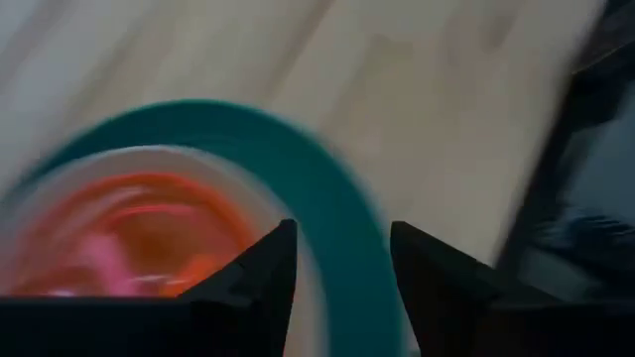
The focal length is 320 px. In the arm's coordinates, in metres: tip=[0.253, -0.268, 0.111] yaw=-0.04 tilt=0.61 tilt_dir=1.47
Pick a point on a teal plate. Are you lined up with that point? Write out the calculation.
Teal plate: at (225, 129)
Going straight down, the gripper lands at: (331, 252)
Gap right in the image ≈ -0.067 m
Gap up in the image ≈ 0.075 m
Image right, in the arm's axes = (cos(yaw), sin(yaw)) = (cos(-0.04), sin(-0.04)) = (0.999, -0.040)
Image up, in the arm's axes = (-sin(yaw), cos(yaw)) = (0.040, 0.999)
Move = gap right × image right + gap up × image up = -0.067 × (0.999, -0.040) + 0.075 × (0.040, 0.999) = (-0.064, 0.078) m
Target = tip + move = (0.253, -0.268) + (-0.064, 0.078) = (0.189, -0.190) m
Distance to move = √((-0.064)² + 0.078²) = 0.101 m
Lined up (within 0.02 m)? 0.101 ≥ 0.02, so no
